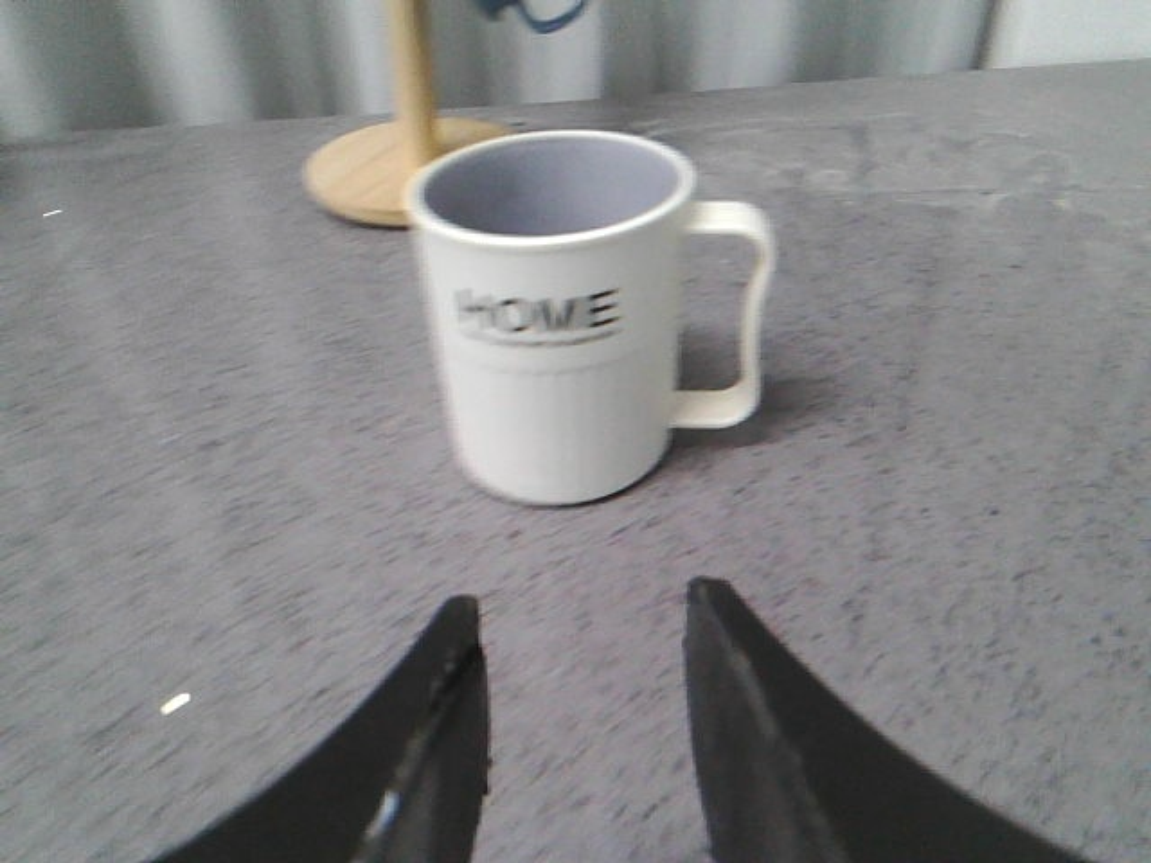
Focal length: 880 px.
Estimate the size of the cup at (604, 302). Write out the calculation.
Physical span ≈ 11.7 cm
Opposite edges: (574, 132), (636, 481)
Apparent span = √((636 - 574)² + (481 - 132)²) = 354 px
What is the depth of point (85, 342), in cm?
39.1
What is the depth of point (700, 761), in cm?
10.6
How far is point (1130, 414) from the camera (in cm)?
31.9
